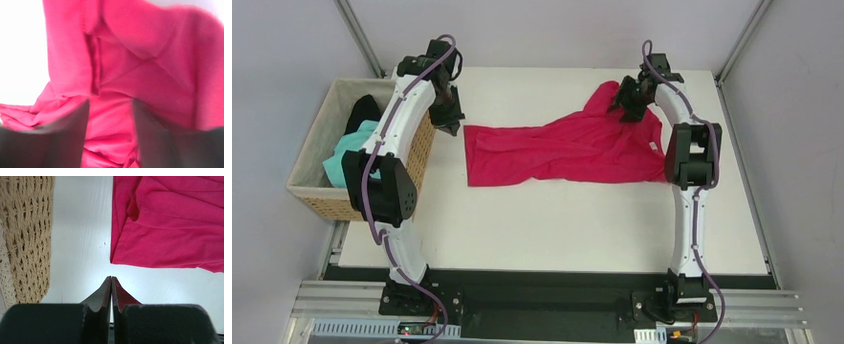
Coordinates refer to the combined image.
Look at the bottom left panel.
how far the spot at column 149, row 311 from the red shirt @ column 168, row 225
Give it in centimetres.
roughly 26.0 centimetres
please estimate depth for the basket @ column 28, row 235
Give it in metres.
roughly 0.192 metres
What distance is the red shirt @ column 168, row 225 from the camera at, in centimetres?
roughly 25.5 centimetres
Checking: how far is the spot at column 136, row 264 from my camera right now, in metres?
roughly 0.304 metres
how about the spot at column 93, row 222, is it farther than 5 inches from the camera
yes
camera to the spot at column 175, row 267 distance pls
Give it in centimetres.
roughly 31.5 centimetres
